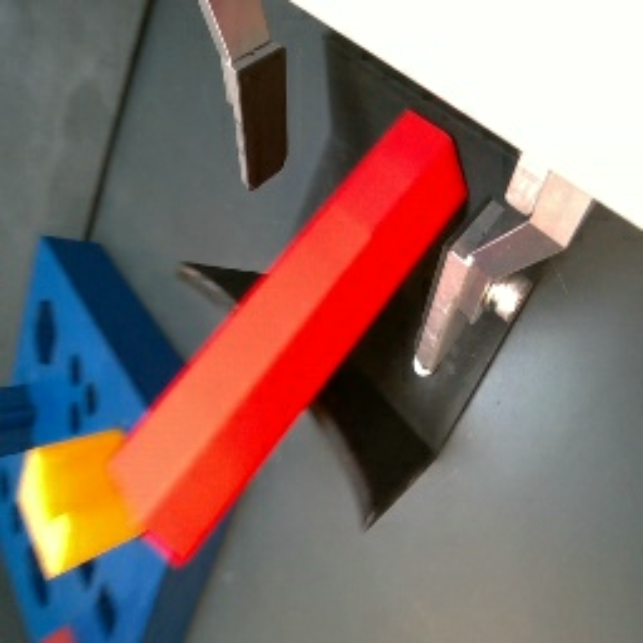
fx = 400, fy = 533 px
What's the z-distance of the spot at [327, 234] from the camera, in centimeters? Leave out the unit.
14.7
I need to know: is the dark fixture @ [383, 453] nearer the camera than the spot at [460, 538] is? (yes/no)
Yes
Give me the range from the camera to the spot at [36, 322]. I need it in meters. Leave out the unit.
0.328
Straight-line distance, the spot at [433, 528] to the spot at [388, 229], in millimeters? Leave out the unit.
117
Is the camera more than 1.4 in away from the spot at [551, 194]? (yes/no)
Yes
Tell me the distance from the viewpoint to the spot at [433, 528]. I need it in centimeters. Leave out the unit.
19.3
